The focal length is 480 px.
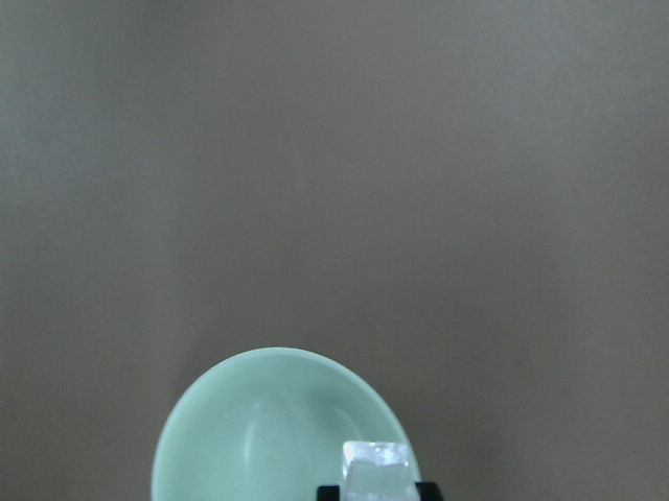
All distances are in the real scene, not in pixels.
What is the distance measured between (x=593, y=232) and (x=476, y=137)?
85 millimetres

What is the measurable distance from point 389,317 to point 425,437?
6.9 centimetres

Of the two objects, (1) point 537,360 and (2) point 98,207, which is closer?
(1) point 537,360

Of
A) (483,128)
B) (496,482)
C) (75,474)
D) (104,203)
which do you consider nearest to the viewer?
(496,482)

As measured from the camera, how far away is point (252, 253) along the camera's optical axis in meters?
0.315

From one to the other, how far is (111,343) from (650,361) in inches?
12.81

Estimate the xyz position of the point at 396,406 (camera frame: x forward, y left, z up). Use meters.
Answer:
(0.275, -0.035, -0.090)

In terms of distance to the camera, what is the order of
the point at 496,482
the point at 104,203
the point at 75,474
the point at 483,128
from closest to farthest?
the point at 496,482, the point at 483,128, the point at 75,474, the point at 104,203

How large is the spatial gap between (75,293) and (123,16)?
221mm

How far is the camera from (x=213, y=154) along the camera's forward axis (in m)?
0.337

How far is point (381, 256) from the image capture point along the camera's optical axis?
0.961ft

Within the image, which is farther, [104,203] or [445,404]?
[104,203]

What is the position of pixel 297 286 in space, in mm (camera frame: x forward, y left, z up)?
(303, 24, -24)

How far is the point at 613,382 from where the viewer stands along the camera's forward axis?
25.0 cm

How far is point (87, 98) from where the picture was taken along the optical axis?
0.376 m

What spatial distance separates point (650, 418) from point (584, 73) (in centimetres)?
19.3

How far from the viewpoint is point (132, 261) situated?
0.338m

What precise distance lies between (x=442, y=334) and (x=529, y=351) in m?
0.047

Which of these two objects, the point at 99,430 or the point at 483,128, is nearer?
the point at 483,128

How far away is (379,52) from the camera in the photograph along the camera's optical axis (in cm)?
31.8

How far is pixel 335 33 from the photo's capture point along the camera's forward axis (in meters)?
0.330

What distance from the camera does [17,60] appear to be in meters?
0.404

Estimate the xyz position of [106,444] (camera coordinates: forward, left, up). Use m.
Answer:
(0.317, 0.151, -0.129)
